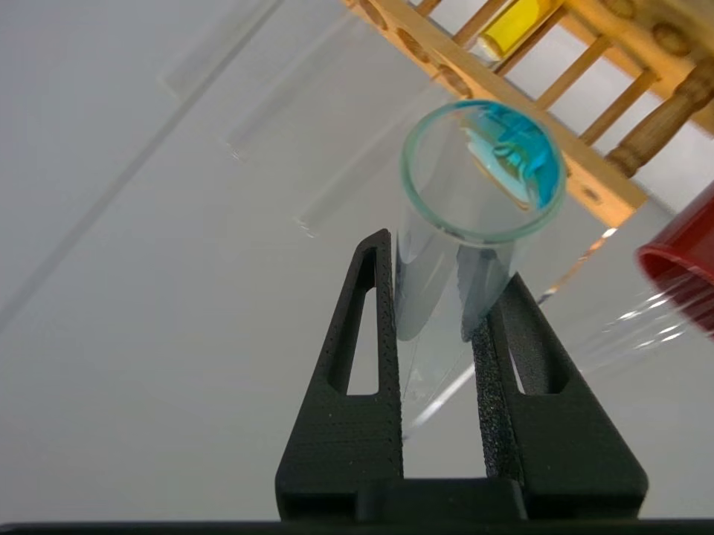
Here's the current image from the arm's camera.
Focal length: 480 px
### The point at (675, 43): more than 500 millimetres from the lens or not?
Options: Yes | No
No

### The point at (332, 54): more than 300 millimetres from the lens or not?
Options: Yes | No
Yes

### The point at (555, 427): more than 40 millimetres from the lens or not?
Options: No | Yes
Yes

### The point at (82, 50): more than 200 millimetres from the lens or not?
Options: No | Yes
Yes

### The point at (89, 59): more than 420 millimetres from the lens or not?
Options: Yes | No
Yes

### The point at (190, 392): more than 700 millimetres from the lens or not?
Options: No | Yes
No

